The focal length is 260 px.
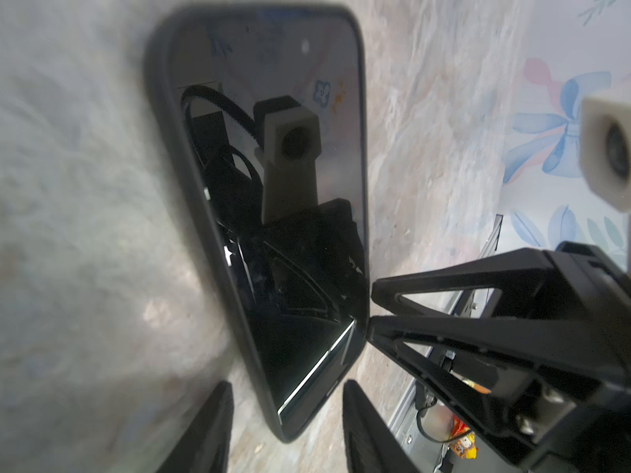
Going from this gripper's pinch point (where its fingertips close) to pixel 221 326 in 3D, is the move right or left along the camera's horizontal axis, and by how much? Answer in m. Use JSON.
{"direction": "left", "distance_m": 0.021}

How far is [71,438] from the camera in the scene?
57mm

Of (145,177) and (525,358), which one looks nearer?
(145,177)

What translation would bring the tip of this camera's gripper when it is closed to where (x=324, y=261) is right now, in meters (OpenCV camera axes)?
(0.014, -0.043, 0.017)

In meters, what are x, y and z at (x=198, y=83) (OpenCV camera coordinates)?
(-0.028, -0.034, 0.060)

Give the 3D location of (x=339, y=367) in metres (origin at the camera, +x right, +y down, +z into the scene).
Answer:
(0.011, 0.063, 0.135)

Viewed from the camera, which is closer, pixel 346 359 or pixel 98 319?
pixel 98 319

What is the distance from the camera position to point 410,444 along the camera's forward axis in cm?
34.3

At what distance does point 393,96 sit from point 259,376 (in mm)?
140

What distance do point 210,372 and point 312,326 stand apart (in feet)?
0.14

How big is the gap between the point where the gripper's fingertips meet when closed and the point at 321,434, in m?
0.09

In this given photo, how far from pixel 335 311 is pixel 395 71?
0.12 metres

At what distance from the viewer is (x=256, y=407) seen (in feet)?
0.35

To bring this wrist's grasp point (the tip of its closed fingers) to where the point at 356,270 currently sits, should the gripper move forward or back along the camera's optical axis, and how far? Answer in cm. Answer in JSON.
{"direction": "forward", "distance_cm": 3.8}

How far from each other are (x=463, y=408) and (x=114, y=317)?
147mm

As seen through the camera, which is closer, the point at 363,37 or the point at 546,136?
the point at 363,37

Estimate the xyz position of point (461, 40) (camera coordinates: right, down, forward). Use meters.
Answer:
(0.101, -0.129, 0.202)

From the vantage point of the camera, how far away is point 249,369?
97 mm

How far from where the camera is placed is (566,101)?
0.46 meters

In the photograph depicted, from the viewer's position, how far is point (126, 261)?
0.06 metres

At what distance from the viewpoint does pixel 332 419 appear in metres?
0.17

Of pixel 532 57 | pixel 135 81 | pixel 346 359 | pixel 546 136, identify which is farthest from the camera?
pixel 546 136

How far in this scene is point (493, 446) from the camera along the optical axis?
0.13 metres

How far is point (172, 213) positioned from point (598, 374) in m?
0.14

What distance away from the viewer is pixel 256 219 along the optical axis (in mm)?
80

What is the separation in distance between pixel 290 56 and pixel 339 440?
0.21 metres

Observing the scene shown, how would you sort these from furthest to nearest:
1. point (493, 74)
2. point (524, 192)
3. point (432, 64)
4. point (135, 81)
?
point (524, 192) > point (493, 74) > point (432, 64) > point (135, 81)
